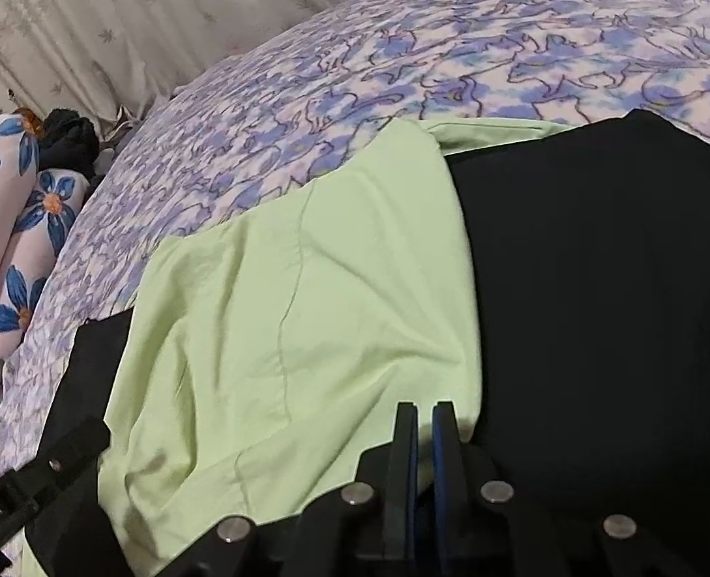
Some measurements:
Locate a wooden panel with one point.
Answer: no wooden panel in view
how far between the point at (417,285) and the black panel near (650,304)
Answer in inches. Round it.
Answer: around 4 in
